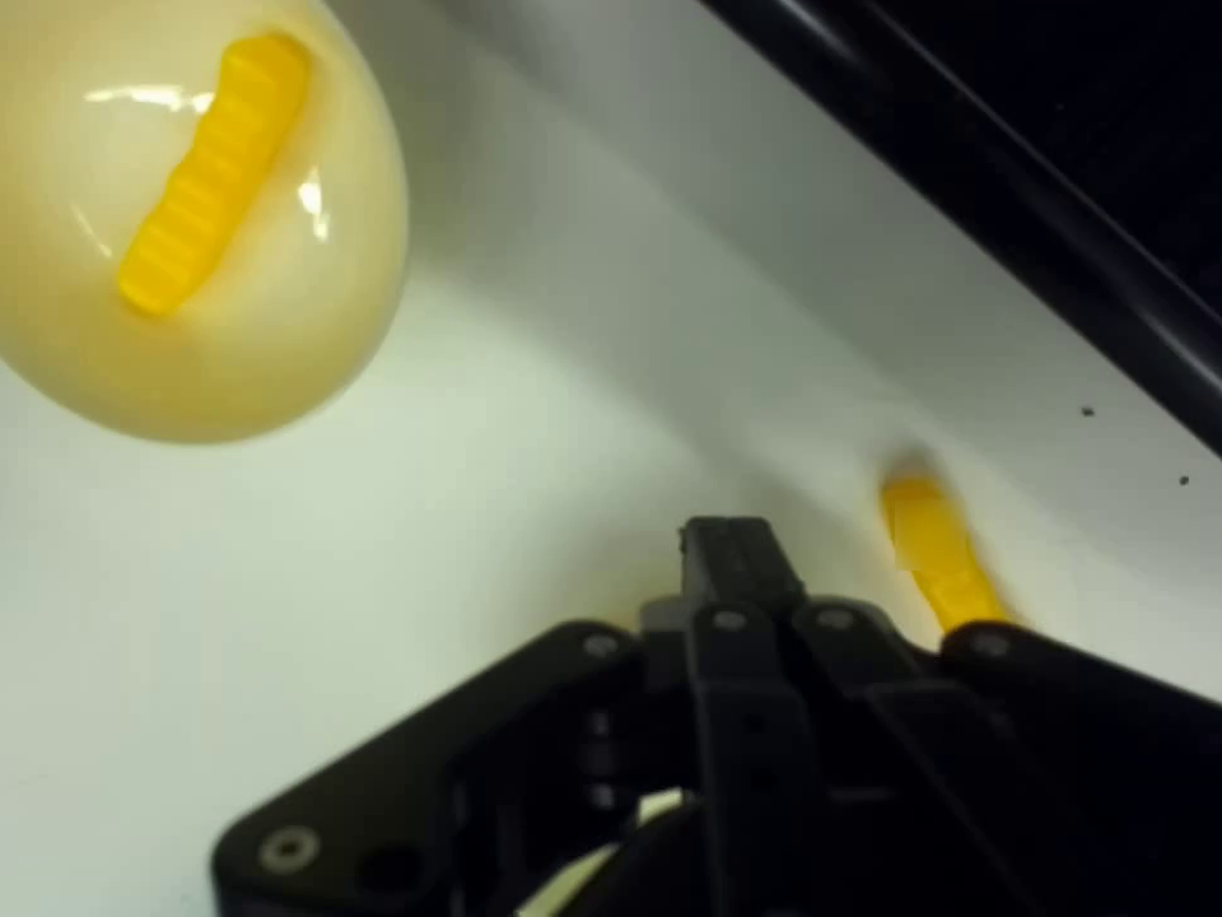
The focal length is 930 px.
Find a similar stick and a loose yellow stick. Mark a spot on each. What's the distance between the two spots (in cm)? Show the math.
Similar stick: pixel (210, 180), depth ~ 16.2 cm
Loose yellow stick: pixel (936, 548), depth ~ 18.0 cm
Offset across the image ~ 14.8 cm
Depth offset = 18.0 - 16.2 = 1.8 cm
Straight-line distance = sqrt(offset across the image**2 + depth offset**2) = sqrt(14.8**2 + 1.8**2) = 14.9 cm
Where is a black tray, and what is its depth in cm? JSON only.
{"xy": [1032, 229], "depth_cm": 13.6}
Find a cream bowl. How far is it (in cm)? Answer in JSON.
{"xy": [14, 255], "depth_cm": 16.2}
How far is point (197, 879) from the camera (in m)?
0.081
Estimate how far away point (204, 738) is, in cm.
23.2
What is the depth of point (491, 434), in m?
0.191
